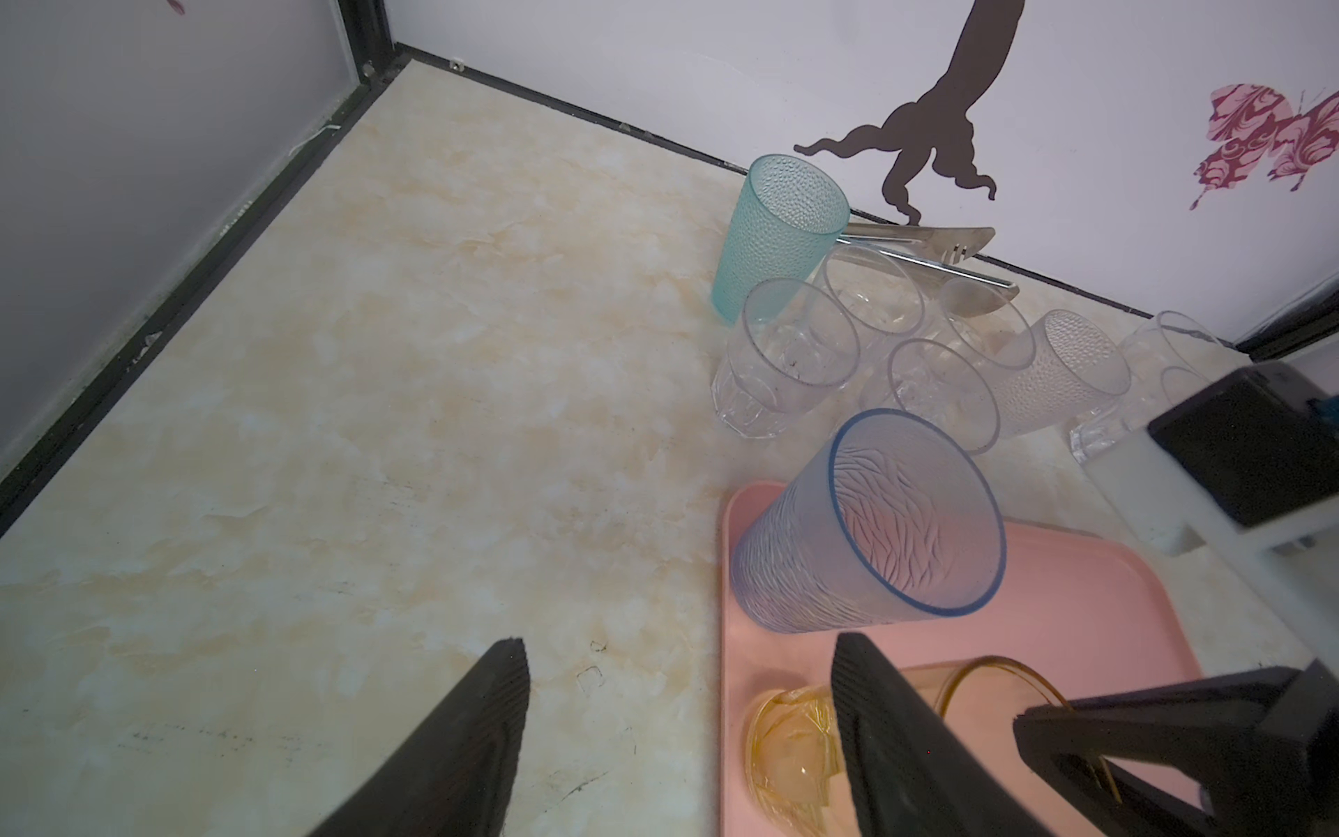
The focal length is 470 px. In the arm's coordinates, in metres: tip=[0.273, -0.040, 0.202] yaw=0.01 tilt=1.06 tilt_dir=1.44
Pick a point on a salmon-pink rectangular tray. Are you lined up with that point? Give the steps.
Salmon-pink rectangular tray: pixel (1081, 614)
Spot straight below the gripper: (587, 706)
Error right in the picture ≈ 0.371 m
Error up in the picture ≈ 0.054 m
Picture right, in the arm's axes = (cos(yaw), sin(yaw)) = (cos(0.01), sin(0.01)) = (1.000, 0.010)
Picture up, in the arm's axes = (-sin(yaw), cos(yaw)) = (-0.010, 1.000)
Move = error right · picture right + error up · picture up = 0.371 · (1.000, 0.010) + 0.054 · (-0.010, 1.000) = (0.370, 0.058) m
Goal = tip + move = (0.273, -0.040) + (0.370, 0.058) = (0.643, 0.018) m
Length of the move = √(0.370² + 0.058²) = 0.375 m
Lined up (within 0.02 m)? 0.375 ≥ 0.02, so no
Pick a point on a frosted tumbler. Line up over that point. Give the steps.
Frosted tumbler: pixel (774, 242)
Spot straight below the gripper: (587, 706)
Error right in the picture ≈ 0.096 m
Error up in the picture ≈ 0.254 m
Picture right, in the arm's axes = (cos(yaw), sin(yaw)) = (cos(0.01), sin(0.01)) = (1.000, 0.010)
Picture up, in the arm's axes = (-sin(yaw), cos(yaw)) = (-0.010, 1.000)
Move = error right · picture right + error up · picture up = 0.096 · (1.000, 0.010) + 0.254 · (-0.010, 1.000) = (0.093, 0.255) m
Goal = tip + move = (0.273, -0.040) + (0.093, 0.255) = (0.366, 0.215) m
Length of the move = √(0.093² + 0.255²) = 0.271 m
Already lined up (within 0.02 m)? 0.271 ≥ 0.02, so no
